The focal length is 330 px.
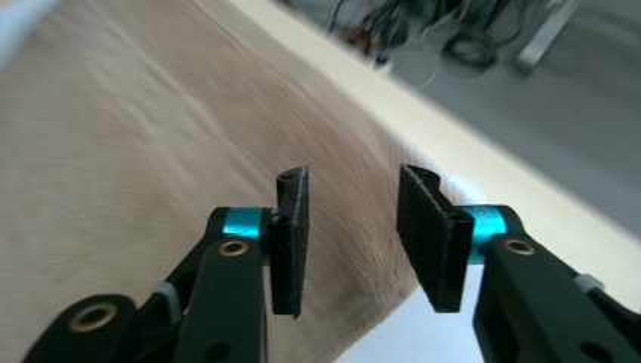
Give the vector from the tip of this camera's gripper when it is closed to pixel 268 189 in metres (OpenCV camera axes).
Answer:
(-0.046, -0.003, 0.124)

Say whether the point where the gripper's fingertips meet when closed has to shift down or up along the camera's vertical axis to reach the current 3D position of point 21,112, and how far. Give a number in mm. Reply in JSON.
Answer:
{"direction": "up", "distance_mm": 70}

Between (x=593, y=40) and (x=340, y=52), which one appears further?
(x=593, y=40)

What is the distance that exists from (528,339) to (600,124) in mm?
1440

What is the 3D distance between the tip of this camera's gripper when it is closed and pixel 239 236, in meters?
0.05

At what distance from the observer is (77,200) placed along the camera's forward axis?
0.25 meters

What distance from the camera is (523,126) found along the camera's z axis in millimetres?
1122

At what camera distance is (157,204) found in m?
0.24

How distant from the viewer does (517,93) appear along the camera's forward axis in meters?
1.20

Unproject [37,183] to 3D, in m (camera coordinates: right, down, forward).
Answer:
(-0.223, 0.001, 0.257)

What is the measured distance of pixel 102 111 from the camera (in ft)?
0.94

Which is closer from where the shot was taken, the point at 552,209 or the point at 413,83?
the point at 552,209

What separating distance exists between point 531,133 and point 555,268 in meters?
1.25

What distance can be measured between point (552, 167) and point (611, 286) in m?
0.97

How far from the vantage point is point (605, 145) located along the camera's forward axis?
1077 mm

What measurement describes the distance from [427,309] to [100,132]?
0.971ft

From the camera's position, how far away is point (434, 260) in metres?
0.09

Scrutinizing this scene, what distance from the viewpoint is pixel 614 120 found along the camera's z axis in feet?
3.72

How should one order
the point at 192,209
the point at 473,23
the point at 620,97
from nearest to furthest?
the point at 192,209 < the point at 620,97 < the point at 473,23

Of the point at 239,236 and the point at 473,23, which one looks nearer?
the point at 239,236

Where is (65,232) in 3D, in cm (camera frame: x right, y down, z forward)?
(-18.4, 3.6, 23.7)

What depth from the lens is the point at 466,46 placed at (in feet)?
4.36

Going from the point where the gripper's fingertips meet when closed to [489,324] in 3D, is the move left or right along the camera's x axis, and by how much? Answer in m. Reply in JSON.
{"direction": "right", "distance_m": 0.028}

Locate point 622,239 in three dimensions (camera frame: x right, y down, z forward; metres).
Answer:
(0.237, 0.045, 0.255)

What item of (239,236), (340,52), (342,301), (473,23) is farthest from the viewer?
(473,23)

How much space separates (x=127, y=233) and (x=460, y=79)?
1.28m

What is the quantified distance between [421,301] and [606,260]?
15.0 centimetres
